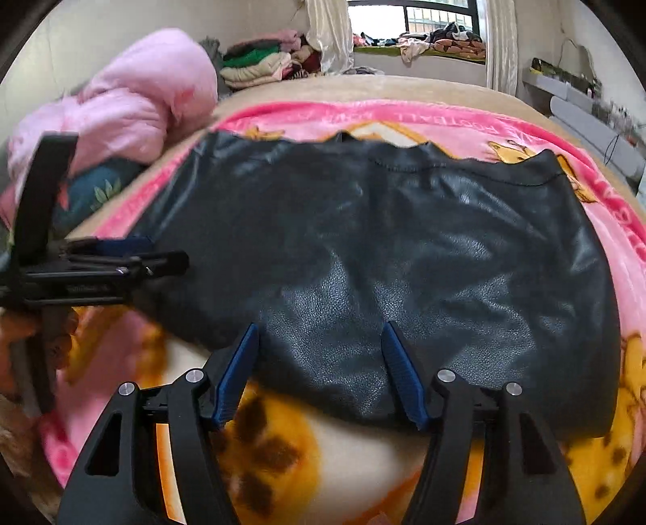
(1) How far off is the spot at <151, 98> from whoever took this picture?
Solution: About 49.4 centimetres from the camera.
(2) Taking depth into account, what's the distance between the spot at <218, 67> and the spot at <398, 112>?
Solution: Best guess: 191.9 centimetres.
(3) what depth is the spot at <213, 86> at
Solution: Somewhere near 68.3 centimetres.
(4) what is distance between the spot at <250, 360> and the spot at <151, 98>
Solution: That's roughly 83.6 centimetres.
